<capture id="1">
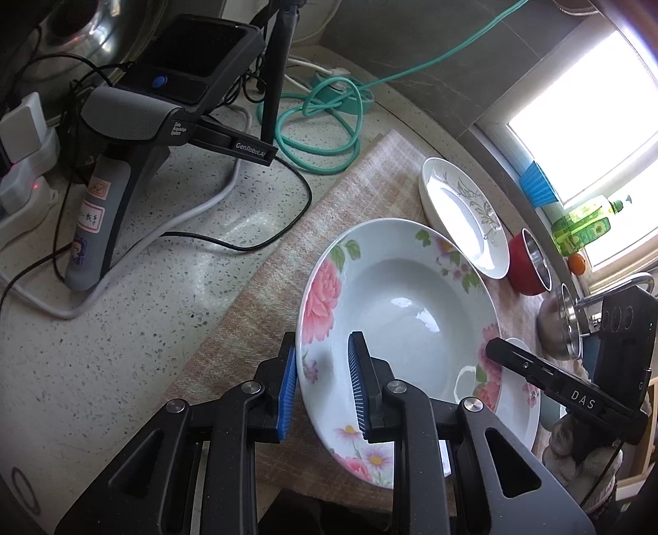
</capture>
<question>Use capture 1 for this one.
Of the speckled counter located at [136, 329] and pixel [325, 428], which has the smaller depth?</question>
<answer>Of the speckled counter located at [136, 329] and pixel [325, 428], the shallower in depth is pixel [325, 428].</answer>
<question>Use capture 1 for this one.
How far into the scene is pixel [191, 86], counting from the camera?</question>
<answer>Pixel [191, 86] has a depth from the camera of 110 mm.</answer>
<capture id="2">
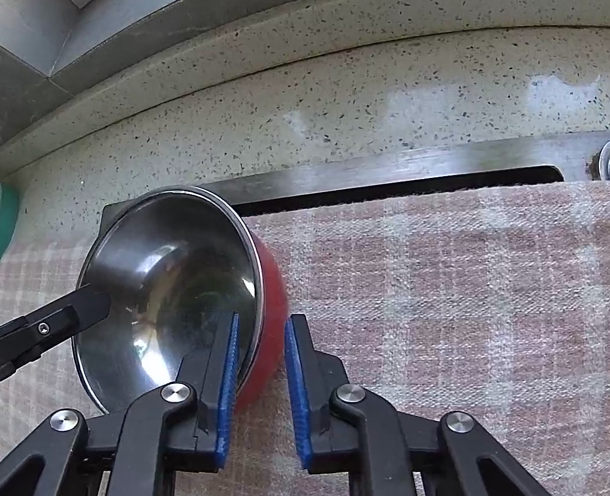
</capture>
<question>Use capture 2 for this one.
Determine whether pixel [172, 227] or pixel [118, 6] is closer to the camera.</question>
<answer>Between pixel [172, 227] and pixel [118, 6], the one more in the foreground is pixel [172, 227].</answer>
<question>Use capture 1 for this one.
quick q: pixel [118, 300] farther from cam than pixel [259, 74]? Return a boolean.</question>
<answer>False</answer>
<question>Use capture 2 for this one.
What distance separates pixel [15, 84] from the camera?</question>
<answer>Pixel [15, 84] is at a depth of 249 mm.</answer>
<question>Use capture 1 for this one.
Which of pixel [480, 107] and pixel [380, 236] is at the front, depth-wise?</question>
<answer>Of pixel [480, 107] and pixel [380, 236], nearest the camera position is pixel [380, 236].</answer>
